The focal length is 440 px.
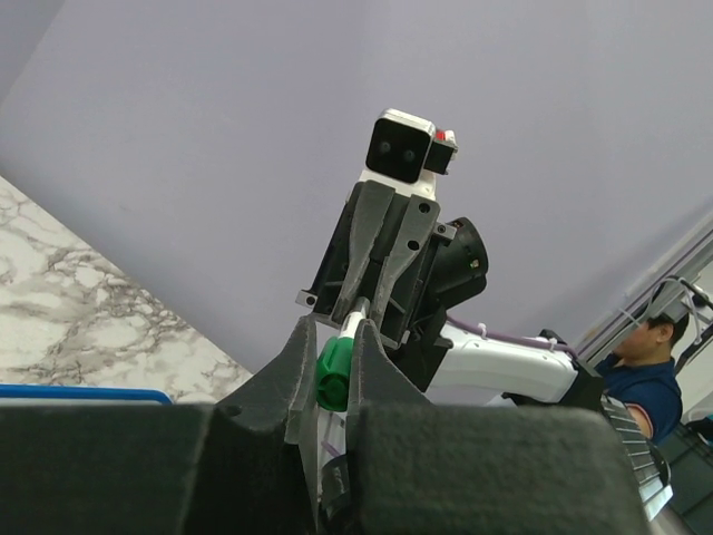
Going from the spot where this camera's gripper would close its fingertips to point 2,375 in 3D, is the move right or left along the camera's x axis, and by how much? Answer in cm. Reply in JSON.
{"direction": "left", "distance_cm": 37.6}

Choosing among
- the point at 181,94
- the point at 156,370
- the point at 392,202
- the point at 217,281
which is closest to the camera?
the point at 392,202

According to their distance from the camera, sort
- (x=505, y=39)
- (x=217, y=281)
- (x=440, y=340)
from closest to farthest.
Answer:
(x=440, y=340) → (x=505, y=39) → (x=217, y=281)

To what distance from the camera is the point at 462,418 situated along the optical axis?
0.033 m

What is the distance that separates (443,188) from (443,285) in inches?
15.24

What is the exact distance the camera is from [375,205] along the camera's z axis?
0.926 ft

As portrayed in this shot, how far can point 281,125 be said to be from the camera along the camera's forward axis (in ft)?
2.366

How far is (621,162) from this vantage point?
0.711 meters

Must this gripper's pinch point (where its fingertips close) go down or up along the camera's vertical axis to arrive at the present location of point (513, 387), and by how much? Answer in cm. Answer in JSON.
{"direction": "down", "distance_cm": 10.4}

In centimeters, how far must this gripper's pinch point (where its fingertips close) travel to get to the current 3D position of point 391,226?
14.4

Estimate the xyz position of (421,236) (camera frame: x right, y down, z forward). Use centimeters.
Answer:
(3.8, -2.2, 27.1)

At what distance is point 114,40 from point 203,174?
0.248 metres

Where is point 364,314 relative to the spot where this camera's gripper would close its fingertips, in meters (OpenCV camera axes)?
(0.009, 0.002, 0.067)

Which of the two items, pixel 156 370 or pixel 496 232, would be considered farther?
pixel 496 232

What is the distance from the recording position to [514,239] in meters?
0.754

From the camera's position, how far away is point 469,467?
31 millimetres

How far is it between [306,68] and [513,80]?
1.075ft

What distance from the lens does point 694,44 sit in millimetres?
657

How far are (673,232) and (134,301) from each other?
2.995 ft

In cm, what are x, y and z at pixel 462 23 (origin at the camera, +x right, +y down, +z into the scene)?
(15.8, -38.3, 66.6)

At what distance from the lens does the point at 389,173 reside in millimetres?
316

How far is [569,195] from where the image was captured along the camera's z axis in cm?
73.0

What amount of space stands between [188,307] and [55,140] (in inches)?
14.31

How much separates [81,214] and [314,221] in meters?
0.420

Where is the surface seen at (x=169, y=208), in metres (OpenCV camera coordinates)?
(-0.335, -0.112, 0.766)

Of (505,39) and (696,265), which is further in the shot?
(696,265)
